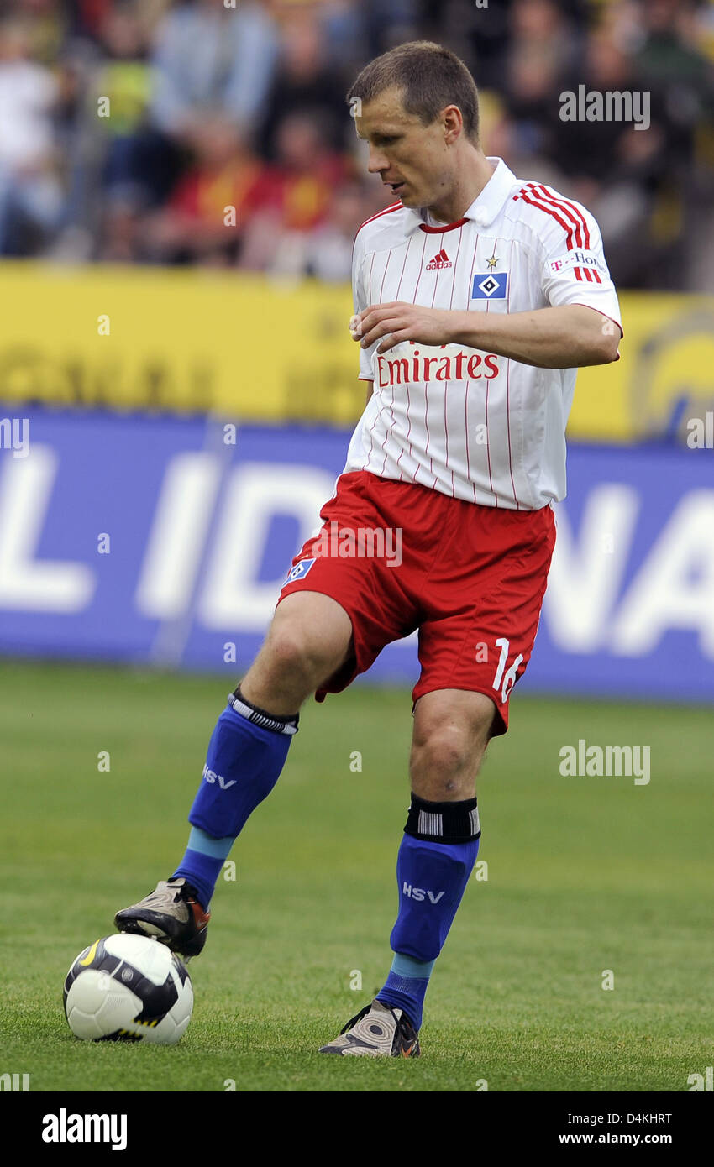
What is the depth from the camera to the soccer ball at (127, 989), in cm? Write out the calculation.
Edges: (62, 989), (193, 989)
True span across the line of sight: about 32.0 cm
Apparent span = 193 - 62 = 131 px
Focal length: about 1850 px
Distance from the camera = focal length * true span / apparent span = 1850 * 32.0 / 131 = 451.9 cm
